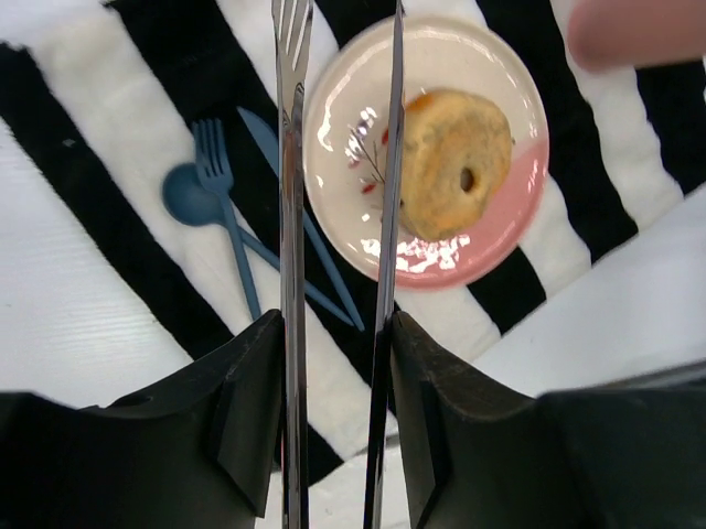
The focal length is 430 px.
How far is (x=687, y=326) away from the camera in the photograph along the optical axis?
0.484 m

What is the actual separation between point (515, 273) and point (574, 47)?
195 mm

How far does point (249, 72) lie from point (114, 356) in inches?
8.83

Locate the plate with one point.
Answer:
[519,209]

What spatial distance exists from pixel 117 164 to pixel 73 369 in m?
0.150

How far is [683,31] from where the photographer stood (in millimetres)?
273

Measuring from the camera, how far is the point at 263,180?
308mm

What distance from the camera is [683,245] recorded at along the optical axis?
1.486 feet

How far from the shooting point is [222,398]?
3.09 inches

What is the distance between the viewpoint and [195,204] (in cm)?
29.5

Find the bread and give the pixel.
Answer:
(453, 163)

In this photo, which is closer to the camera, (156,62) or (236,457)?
(236,457)

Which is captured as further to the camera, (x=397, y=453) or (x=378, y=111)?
(x=397, y=453)

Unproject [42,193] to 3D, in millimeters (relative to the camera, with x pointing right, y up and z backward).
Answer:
(-205, 51, -279)

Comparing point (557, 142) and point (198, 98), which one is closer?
point (198, 98)

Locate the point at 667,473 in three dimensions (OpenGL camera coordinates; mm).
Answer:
(22, -14, -30)

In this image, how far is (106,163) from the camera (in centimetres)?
27.3

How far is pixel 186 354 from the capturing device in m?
0.321

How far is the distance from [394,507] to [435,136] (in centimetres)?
34.1
